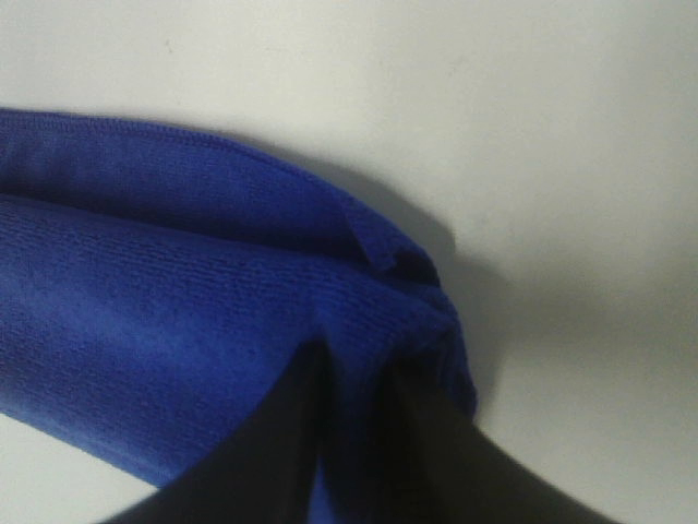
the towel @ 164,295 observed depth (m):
0.137
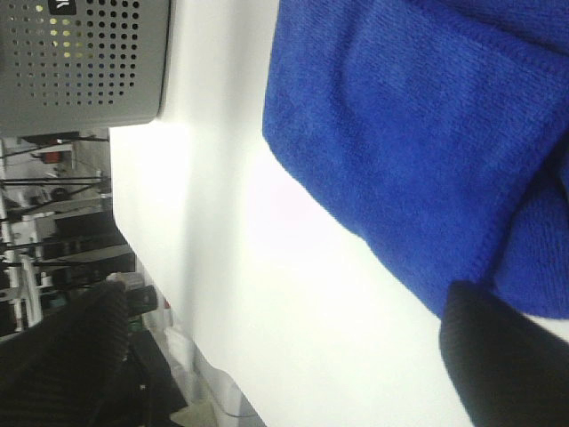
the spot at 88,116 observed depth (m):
0.463
